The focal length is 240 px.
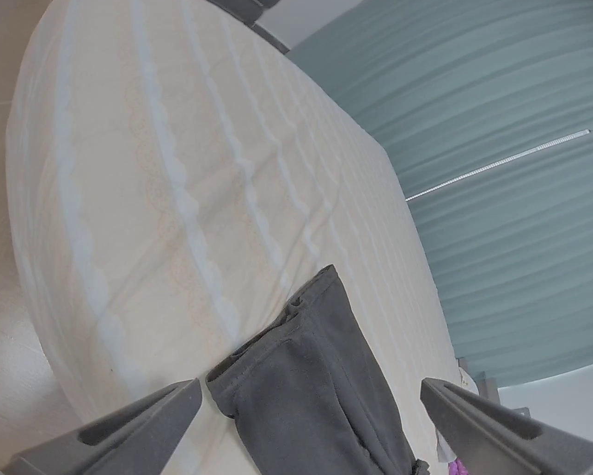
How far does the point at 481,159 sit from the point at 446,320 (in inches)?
46.85

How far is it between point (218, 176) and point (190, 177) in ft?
0.092

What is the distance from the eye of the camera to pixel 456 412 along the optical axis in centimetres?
5.4

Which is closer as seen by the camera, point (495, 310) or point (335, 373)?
point (335, 373)

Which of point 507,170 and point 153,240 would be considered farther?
point 507,170

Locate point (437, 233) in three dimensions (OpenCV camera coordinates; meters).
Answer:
(0.987, -0.047, 1.532)

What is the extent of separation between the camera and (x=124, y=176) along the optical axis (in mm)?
139

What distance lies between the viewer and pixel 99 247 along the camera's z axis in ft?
0.379

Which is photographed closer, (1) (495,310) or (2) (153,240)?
(2) (153,240)

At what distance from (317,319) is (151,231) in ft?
0.548

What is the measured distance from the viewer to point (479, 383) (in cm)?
135.9

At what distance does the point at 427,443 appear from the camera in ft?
1.271

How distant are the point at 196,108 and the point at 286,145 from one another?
14.2 centimetres

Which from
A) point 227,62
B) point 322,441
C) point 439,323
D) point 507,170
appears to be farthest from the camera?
point 507,170

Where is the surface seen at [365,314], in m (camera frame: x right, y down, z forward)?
(0.106, 0.116, 0.345)

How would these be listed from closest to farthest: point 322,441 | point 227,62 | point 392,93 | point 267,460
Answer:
point 267,460 < point 322,441 < point 227,62 < point 392,93

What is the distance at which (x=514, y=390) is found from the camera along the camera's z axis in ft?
3.892

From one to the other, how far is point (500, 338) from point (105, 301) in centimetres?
213.5

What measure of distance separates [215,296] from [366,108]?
194.6cm

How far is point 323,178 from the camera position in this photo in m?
0.390

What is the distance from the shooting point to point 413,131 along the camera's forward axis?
5.035 ft

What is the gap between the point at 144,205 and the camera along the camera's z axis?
145 millimetres

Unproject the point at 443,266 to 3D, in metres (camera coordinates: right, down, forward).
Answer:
(1.052, 0.187, 1.531)
